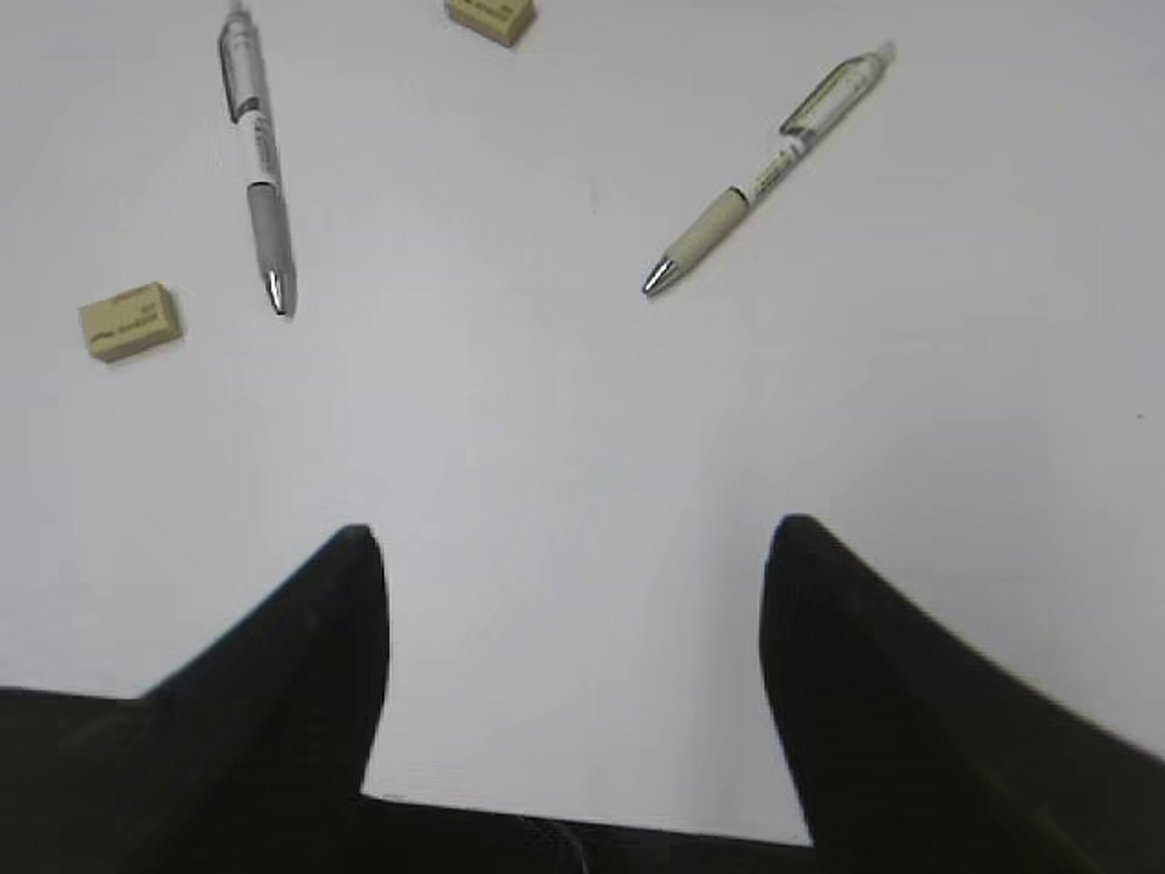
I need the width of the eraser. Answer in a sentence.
Width-wise, the eraser comes in at 2.3 cm.
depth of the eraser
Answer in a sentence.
The eraser sits 34.9 cm from the camera.
